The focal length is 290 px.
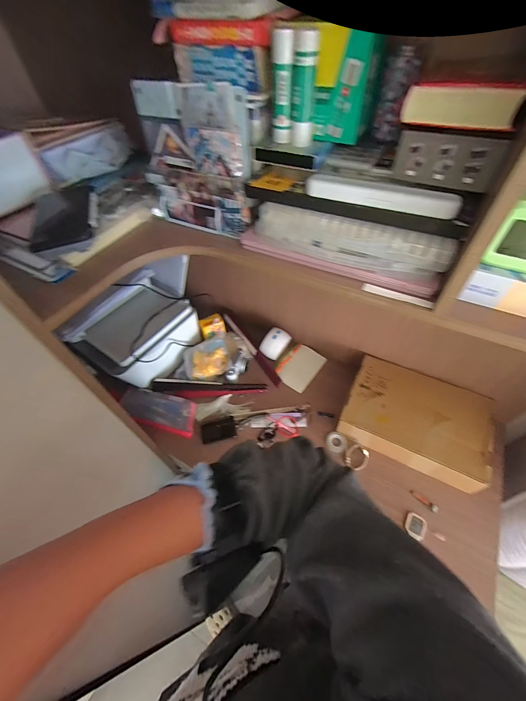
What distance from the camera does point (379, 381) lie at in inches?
29.70

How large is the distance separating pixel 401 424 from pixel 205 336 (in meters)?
0.600

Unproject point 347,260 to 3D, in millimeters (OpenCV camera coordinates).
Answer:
(119, -127, 406)

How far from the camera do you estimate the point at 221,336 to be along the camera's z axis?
0.906 meters

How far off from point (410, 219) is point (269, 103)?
0.839ft

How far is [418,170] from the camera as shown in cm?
35.1

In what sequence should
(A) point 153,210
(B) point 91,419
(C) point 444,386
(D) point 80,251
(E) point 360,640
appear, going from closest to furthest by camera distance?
(E) point 360,640
(D) point 80,251
(A) point 153,210
(B) point 91,419
(C) point 444,386

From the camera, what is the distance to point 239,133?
41.4cm

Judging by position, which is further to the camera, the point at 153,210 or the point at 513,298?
the point at 153,210

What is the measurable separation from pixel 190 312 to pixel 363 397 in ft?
1.759

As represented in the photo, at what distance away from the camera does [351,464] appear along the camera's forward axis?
699mm

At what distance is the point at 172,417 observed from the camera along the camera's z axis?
81.1cm

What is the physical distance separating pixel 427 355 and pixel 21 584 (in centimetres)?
79.3

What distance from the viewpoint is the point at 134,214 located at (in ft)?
1.745

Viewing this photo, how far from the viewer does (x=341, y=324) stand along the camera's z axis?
82.8 cm

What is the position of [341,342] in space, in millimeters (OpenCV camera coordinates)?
(233, -24, 855)

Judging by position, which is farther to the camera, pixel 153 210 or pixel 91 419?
pixel 91 419

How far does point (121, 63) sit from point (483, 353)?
47.02 inches

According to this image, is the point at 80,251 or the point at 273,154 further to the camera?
the point at 80,251

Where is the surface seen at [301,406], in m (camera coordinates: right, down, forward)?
(0.109, 0.158, 0.802)

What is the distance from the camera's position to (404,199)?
0.362 m

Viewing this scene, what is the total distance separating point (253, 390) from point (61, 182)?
650 mm

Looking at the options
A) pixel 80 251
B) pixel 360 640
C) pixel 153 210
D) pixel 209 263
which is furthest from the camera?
pixel 209 263
